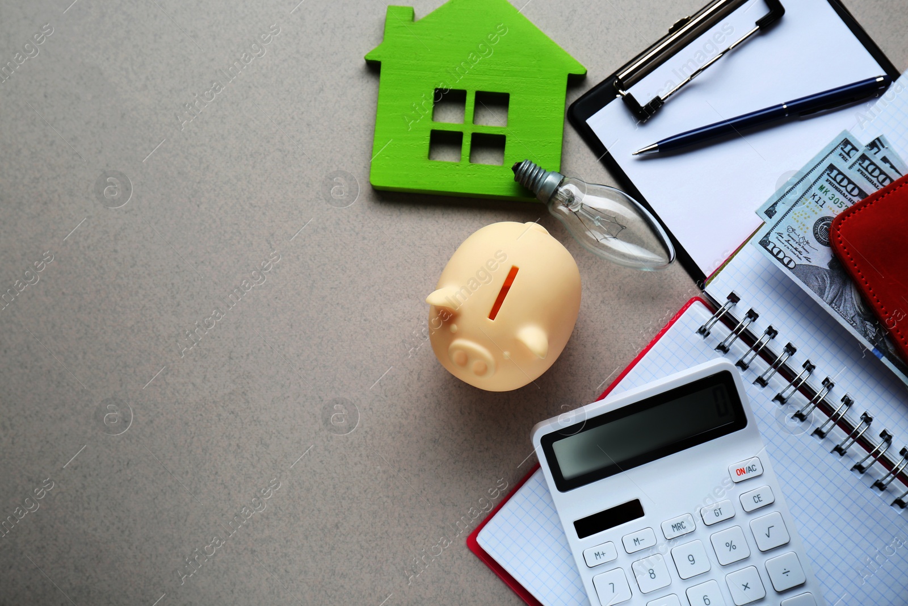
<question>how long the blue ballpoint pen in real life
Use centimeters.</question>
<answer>~14.5cm</answer>
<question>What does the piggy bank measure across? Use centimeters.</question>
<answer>~7.7cm</answer>
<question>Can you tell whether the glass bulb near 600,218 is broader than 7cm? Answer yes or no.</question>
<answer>no</answer>
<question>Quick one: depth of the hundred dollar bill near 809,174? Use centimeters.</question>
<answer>~33.9cm</answer>
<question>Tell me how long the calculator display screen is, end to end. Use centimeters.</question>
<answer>~10.2cm</answer>
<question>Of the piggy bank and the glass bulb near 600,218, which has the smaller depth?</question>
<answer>the piggy bank</answer>
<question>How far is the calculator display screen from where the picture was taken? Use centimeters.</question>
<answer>~32.7cm</answer>
